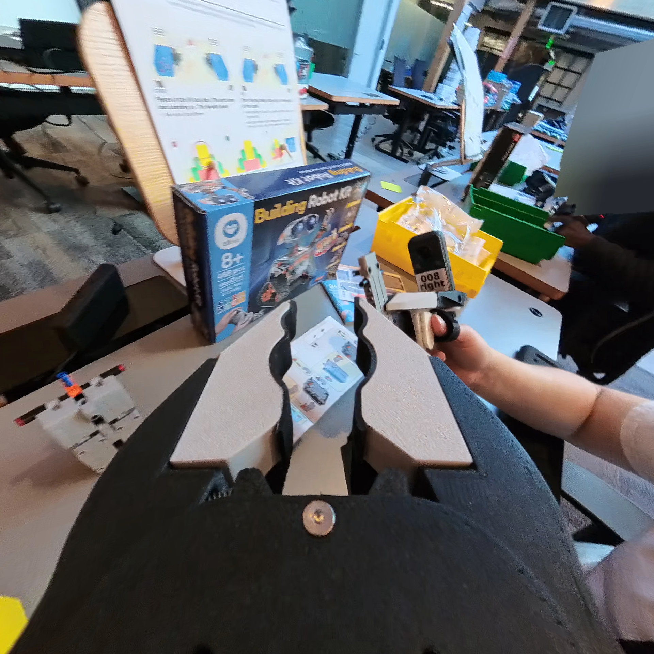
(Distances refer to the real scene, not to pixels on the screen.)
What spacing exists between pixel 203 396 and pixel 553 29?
7900 millimetres

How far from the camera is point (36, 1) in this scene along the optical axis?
2.51 metres

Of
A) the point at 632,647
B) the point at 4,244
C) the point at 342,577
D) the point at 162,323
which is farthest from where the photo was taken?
the point at 4,244

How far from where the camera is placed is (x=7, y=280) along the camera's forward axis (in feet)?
4.07

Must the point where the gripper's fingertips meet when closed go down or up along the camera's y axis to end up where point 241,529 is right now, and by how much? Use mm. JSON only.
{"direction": "down", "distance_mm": 50}

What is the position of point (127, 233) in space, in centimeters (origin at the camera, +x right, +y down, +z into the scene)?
(-118.2, -55.2, 162.6)

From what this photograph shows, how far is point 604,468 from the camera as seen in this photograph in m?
1.29

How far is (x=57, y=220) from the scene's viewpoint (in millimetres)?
1571

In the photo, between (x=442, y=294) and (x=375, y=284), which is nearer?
(x=375, y=284)

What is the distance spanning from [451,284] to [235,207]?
0.909ft

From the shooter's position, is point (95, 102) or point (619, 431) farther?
point (95, 102)

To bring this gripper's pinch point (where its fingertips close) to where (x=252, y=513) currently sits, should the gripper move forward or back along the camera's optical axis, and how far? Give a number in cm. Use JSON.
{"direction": "back", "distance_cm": 10.2}

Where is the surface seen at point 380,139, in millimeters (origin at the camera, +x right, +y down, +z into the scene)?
(898, -3151, 4620)

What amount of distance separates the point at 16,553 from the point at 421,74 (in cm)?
675.6

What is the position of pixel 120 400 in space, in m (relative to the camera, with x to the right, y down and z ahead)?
(-0.193, 0.069, 0.257)

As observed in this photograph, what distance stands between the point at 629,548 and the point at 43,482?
0.66 m

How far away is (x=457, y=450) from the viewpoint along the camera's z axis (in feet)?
0.21

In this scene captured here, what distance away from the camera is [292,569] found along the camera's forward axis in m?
0.04

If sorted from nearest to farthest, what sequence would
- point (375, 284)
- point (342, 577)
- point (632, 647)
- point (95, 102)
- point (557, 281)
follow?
point (342, 577) < point (375, 284) < point (632, 647) < point (557, 281) < point (95, 102)

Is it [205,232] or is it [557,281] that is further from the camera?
[557,281]

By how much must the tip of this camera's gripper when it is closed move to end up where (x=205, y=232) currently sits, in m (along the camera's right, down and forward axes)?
(-0.128, -0.085, 0.137)

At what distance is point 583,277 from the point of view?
3.208ft

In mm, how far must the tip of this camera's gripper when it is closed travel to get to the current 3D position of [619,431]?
431

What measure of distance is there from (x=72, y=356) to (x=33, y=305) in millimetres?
133

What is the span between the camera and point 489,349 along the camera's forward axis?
0.33 meters

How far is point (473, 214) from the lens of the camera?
83.8 cm

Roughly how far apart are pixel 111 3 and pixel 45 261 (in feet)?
5.32
